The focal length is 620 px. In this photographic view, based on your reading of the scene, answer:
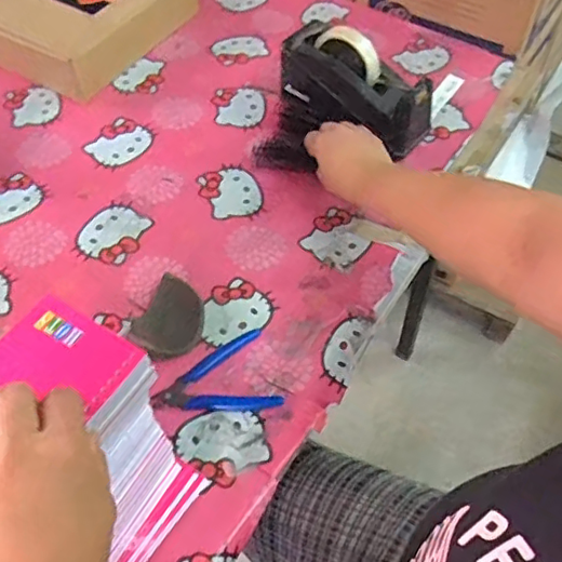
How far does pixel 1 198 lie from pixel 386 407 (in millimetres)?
929

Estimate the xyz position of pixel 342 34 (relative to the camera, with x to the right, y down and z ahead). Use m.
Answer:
(0.074, -0.299, 0.733)

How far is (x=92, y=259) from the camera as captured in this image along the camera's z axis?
2.304 feet

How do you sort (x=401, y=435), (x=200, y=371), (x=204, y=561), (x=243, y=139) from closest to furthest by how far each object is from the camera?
(x=204, y=561) < (x=200, y=371) < (x=243, y=139) < (x=401, y=435)

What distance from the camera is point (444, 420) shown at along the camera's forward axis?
1383 millimetres

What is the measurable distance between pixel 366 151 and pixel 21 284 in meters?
0.394

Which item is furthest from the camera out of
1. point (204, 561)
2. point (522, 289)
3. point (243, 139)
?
point (243, 139)

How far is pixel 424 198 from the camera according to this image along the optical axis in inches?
21.62

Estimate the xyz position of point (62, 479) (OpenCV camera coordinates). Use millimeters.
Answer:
(-95, 85, 283)

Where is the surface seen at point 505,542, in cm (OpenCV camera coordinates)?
(10.0, 11.6, 28.1)

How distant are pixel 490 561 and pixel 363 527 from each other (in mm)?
308

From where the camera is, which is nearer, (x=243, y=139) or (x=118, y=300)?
(x=118, y=300)

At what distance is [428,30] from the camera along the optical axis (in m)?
0.911

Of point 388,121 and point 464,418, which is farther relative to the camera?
point 464,418

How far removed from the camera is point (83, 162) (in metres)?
0.786

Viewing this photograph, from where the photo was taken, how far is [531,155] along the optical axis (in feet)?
4.316

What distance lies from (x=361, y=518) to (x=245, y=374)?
169mm

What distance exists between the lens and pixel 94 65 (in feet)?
2.683

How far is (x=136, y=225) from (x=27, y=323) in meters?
0.344

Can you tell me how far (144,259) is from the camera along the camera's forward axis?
2.300ft

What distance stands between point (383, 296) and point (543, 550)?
41.2 cm

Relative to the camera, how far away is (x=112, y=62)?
33.59 inches

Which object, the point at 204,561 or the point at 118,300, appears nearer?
the point at 204,561
